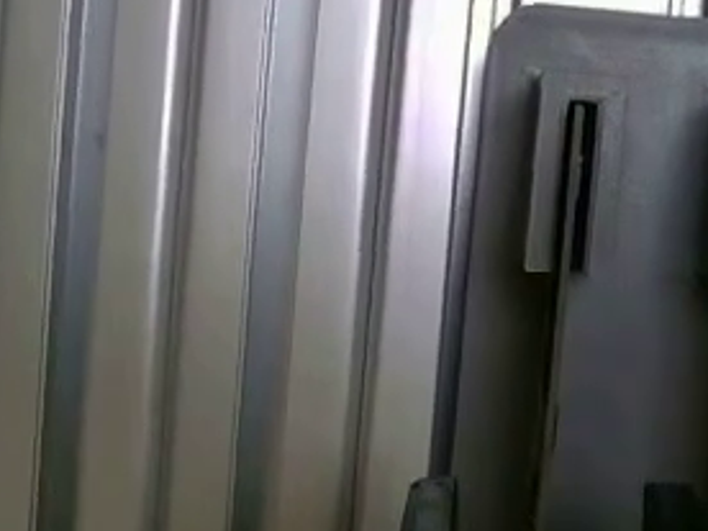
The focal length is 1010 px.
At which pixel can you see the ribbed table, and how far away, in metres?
(37, 234), 0.213 metres

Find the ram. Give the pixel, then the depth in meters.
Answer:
[542, 416], 0.195 meters

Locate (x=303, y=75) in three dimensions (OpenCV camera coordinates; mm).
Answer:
(-10, -39, 207)

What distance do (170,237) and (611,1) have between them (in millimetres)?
101

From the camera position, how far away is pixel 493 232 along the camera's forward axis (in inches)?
7.79

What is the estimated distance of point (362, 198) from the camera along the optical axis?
0.205 metres

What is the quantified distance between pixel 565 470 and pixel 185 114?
10.5 centimetres

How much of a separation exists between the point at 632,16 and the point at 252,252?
89mm

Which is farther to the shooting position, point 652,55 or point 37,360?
point 37,360

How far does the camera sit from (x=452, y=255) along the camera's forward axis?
205 millimetres

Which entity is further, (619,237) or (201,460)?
(201,460)

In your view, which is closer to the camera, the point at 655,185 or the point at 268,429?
the point at 655,185

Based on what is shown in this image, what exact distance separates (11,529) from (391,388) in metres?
0.083

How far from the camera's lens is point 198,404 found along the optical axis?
0.696 ft

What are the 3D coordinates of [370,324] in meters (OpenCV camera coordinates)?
(0.004, 0.012, 0.208)

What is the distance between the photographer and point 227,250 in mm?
209

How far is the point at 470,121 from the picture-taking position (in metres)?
0.202

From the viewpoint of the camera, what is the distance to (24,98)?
211 mm

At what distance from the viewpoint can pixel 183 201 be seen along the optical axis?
210 millimetres
